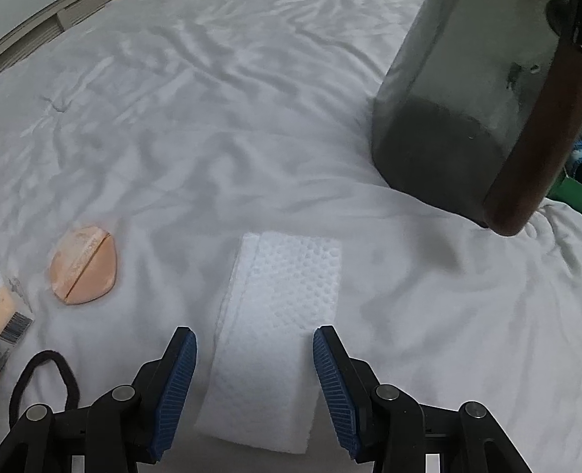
Question: Compare point 121,58 with the folded white cloth seen at 274,314: which one is closer to the camera? Tell me briefly.
Answer: Closer: the folded white cloth seen at 274,314

Question: Which of the spot seen at 224,113 or the puff seen at 83,269 is the shorter distance from the camera? Tell me briefly.
Answer: That would be the puff.

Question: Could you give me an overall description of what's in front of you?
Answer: I'm looking down at a wrinkled white sheet with a white rectangular piece of cloth lying between my two black gripper fingers. To the left are a round peach pad, a curved black cord-like item and part of a beige object. At the upper right there is a large grey object with a dark brown rounded piece beside it.

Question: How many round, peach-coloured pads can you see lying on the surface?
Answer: Just one.

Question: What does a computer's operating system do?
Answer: It manages the computer's hardware and lets other programs run on it.

Question: How far into the scene is point 118,336, counting from the camera? Tell me briefly.
Answer: It's 13.9 cm away.

